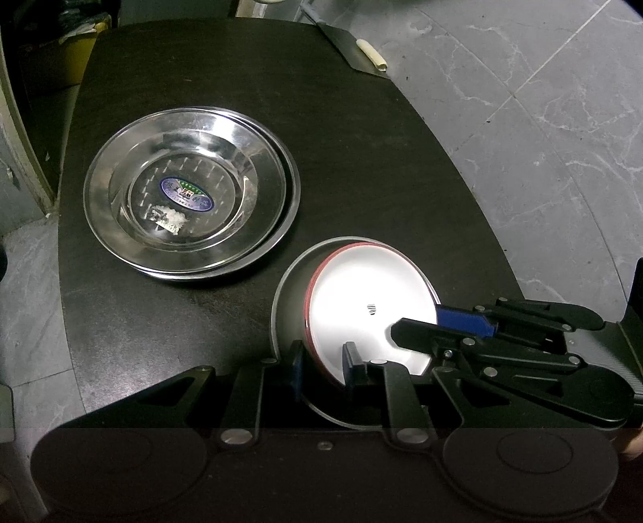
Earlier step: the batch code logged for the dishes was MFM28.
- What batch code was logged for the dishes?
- The batch code logged for the dishes was MFM28.
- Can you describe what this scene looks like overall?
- A dark table with a curved edge stands on a grey tiled floor with pale veins. On it are stacked shiny metal plates with a sticker, a white dish with a red rim resting on a metal one, and a wide blade with a pale handle near the far edge. Black gripper parts fill the bottom of the view.
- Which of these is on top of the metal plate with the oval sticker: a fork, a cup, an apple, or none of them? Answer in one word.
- None
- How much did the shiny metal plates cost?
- The photo doesn't show what the plates cost, so I can't tell.
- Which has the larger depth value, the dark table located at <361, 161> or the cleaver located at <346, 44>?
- the cleaver
